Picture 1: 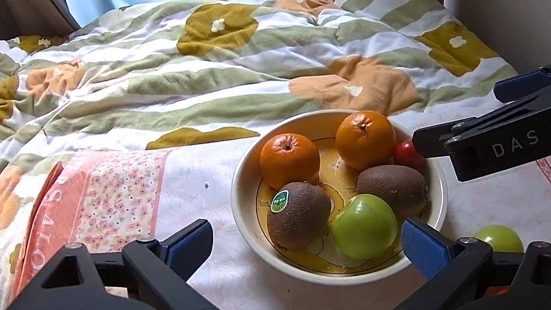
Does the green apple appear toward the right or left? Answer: right
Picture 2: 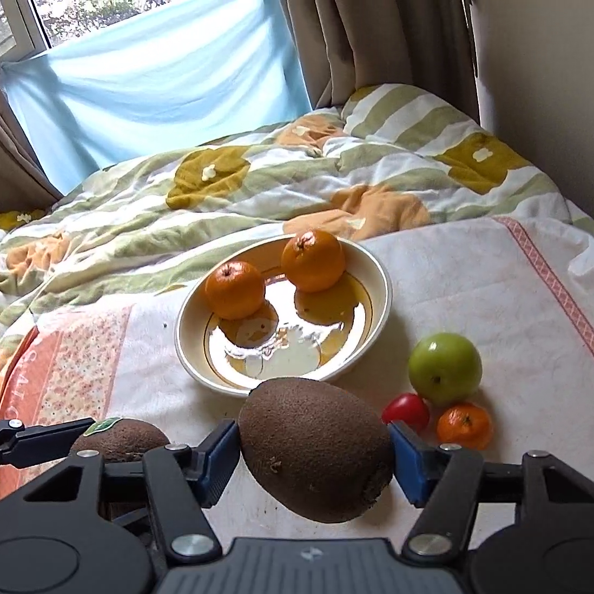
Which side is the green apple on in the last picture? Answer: right
